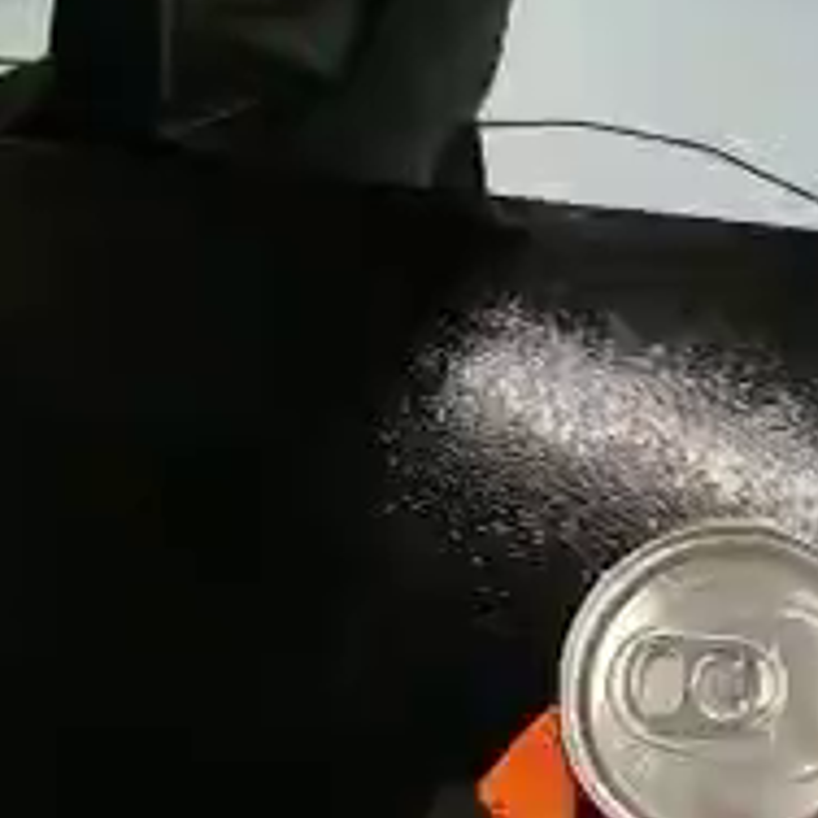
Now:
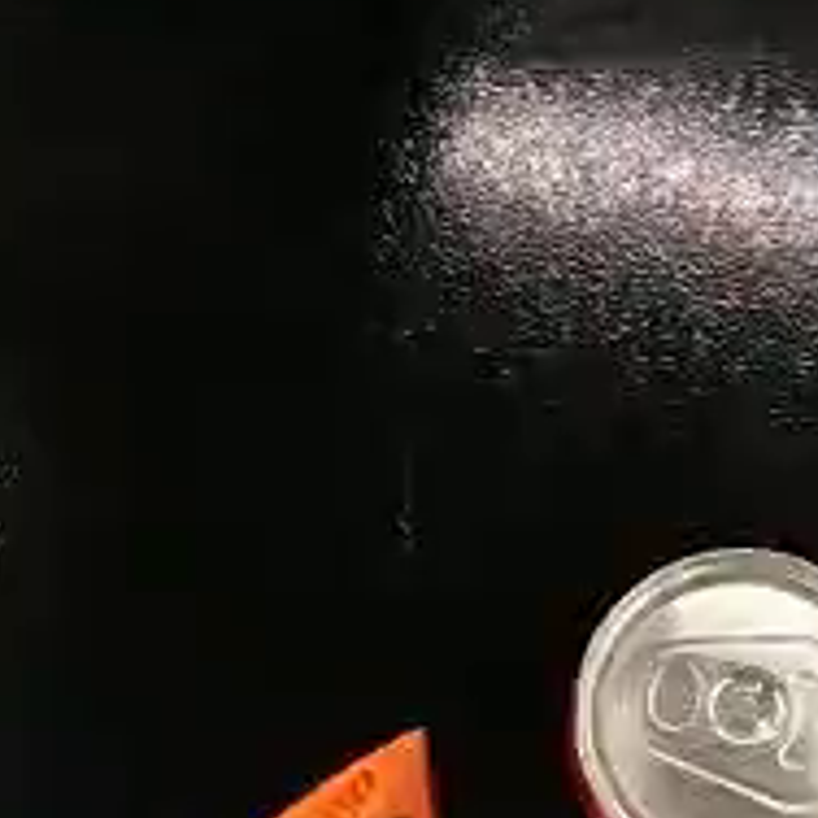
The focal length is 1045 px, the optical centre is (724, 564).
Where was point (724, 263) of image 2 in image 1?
[689, 505]
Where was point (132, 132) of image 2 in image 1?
[196, 294]
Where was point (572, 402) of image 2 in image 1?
[528, 597]
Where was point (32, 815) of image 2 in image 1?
out of view
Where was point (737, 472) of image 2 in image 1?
hidden
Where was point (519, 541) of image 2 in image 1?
[449, 712]
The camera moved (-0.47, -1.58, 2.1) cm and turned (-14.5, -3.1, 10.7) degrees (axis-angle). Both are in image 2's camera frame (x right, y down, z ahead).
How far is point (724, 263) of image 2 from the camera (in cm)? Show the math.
In image 1: (689, 505)
Lens distortion: small
Corrected for the turn = (689, 505) rotated by (14.5, 3.1, -10.7) degrees = (709, 234)
Disparity in y = 234 - 263 = -29 px
Pixels from centre = 234 - 564 = -330 px
Depth = (focal length * move down - pixels from centre * move ahead) / disparity = (1045 * (-1.58) - (-330) * 2.1) / (-29) = (-1651.1 - (-693)) / (-29) = -958.1 / (-29) = 33.0 cm
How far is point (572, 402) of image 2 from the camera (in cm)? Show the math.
In image 1: (528, 597)
Lens distortion: small
Corrected for the turn = (528, 597) rotated by (14.5, 3.1, -10.7) degrees = (567, 363)
Disparity in y = 363 - 402 = -39 px
Pixels from centre = 363 - 564 = -201 px
Depth = (focal length * move down - pixels from centre * move ahead) / disparity = (1045 * (-1.58) - (-201) * 2.1) / (-39) = (-1651.1 - (-422.1)) / (-39) = -1229 / (-39) = 31.5 cm
